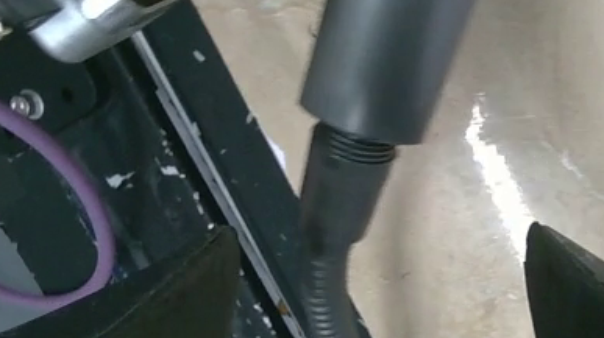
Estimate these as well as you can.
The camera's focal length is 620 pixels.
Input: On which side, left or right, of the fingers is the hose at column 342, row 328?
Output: Left.
